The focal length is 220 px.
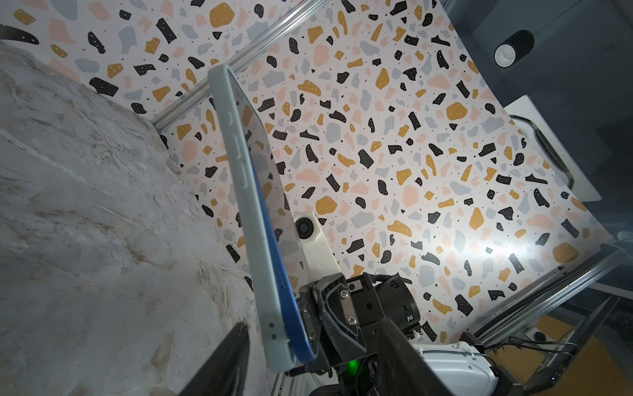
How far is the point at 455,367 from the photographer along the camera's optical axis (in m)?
0.328

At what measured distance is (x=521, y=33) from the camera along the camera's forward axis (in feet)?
4.988

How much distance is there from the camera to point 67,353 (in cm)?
21.4

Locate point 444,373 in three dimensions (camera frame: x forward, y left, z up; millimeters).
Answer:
(319, -191, -221)

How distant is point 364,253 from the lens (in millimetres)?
683

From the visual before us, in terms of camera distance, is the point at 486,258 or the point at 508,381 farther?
the point at 486,258

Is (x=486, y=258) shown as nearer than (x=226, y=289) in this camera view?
No

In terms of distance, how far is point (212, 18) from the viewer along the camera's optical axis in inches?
21.47

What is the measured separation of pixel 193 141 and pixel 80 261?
1.686 feet

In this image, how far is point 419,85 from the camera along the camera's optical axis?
2.306ft

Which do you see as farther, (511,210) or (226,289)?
(511,210)

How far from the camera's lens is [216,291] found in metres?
0.472

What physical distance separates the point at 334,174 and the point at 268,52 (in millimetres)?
411

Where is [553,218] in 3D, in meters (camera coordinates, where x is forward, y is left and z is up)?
(0.662, -0.721, -0.025)

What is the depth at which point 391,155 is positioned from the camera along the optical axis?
2.296 feet

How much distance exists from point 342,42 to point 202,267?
72.1 centimetres

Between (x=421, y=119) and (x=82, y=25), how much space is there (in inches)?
32.62

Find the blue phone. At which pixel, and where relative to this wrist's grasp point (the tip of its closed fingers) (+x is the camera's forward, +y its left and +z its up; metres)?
(274, 247), offset (0.007, 0.017, 0.035)
